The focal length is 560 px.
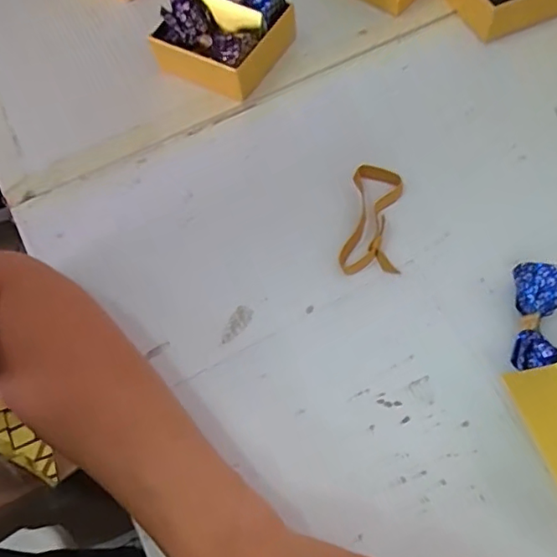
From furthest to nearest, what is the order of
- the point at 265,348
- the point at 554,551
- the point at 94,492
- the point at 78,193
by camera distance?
the point at 94,492
the point at 78,193
the point at 265,348
the point at 554,551

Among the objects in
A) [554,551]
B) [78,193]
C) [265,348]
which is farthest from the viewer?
[78,193]

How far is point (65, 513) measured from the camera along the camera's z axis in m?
0.716

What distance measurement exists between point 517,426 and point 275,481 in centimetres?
14.8

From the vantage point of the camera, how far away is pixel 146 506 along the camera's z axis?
0.289 metres

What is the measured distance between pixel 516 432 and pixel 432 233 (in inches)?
5.74

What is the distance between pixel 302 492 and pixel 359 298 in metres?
0.130

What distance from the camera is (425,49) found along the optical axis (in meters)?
0.474

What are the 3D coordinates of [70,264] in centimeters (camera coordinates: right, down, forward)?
(-15.4, -1.0, 42.5)

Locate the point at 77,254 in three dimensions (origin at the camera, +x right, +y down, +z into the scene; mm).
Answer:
(-148, -17, 423)

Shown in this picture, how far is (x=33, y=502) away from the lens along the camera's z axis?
692 millimetres

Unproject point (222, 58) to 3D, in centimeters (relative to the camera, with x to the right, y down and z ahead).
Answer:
(-4.2, -16.8, 43.7)

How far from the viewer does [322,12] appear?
49.1cm

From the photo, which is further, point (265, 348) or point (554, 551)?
point (265, 348)

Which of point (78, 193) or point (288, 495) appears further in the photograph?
point (78, 193)

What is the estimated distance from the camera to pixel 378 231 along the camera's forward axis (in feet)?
1.272

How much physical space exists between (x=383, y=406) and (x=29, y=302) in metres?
0.213

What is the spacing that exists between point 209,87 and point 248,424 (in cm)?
28.2

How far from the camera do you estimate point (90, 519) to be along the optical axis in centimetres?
73.5

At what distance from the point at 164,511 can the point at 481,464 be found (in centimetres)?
18.0

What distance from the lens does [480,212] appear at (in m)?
0.394

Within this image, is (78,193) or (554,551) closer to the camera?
(554,551)

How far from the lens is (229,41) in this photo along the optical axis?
0.435 m
